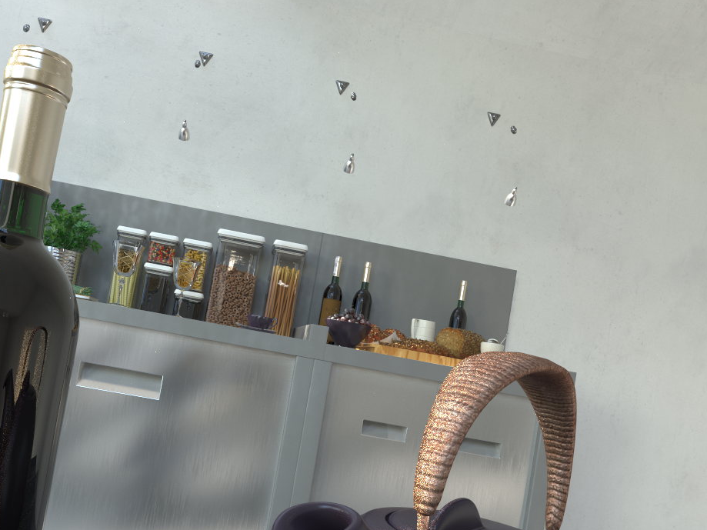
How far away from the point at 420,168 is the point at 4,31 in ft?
5.37

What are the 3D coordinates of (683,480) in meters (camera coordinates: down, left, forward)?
(0.85, -1.28, 2.74)

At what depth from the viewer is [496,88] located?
278 cm

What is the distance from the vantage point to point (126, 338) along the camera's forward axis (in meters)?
1.89

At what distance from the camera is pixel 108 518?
182 cm

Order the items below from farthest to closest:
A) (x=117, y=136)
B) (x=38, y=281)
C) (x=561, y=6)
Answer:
(x=561, y=6) → (x=117, y=136) → (x=38, y=281)

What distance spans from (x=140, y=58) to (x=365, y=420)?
1581mm

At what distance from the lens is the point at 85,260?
2401mm

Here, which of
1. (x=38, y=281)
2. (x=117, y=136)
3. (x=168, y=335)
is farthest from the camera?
(x=117, y=136)

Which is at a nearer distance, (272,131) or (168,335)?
(168,335)

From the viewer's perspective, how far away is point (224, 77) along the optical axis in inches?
102

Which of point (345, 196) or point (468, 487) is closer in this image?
point (468, 487)

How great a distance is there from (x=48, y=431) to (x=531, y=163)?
2.63 metres

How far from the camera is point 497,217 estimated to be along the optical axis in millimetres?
2721

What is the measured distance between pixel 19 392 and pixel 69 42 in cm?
252

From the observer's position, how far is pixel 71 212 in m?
2.26

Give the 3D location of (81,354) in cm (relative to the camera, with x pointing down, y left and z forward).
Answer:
(25, 78, 186)

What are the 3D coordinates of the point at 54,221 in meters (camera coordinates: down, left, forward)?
(-0.14, 0.98, 2.14)

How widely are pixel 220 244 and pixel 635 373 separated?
1689 millimetres

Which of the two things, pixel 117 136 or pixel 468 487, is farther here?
pixel 117 136

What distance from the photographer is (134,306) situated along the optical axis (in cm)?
235

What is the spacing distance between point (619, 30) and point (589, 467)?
1.69 meters

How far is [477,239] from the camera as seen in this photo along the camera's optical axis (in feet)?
8.85
